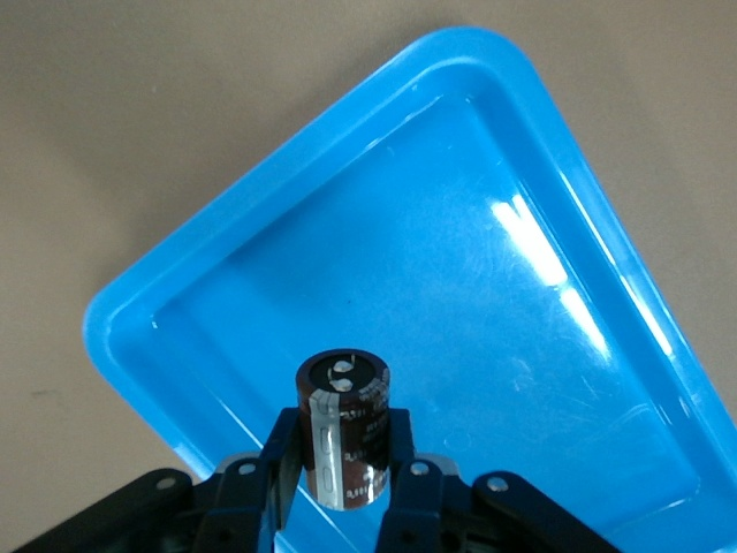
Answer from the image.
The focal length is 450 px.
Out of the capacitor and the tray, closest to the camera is the capacitor.
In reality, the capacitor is 2.7 cm wide.
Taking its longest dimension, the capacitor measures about 5.0 cm.
